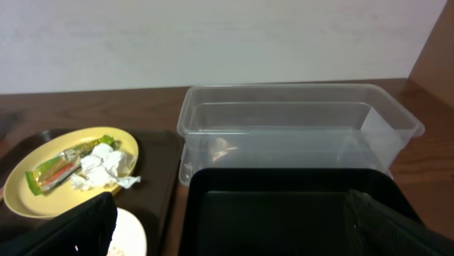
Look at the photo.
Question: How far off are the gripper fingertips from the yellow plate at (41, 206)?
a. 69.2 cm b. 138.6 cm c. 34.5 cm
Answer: c. 34.5 cm

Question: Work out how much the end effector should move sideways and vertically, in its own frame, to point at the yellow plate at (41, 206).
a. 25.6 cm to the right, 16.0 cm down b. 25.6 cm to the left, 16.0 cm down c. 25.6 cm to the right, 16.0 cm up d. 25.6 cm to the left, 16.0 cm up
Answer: b. 25.6 cm to the left, 16.0 cm down

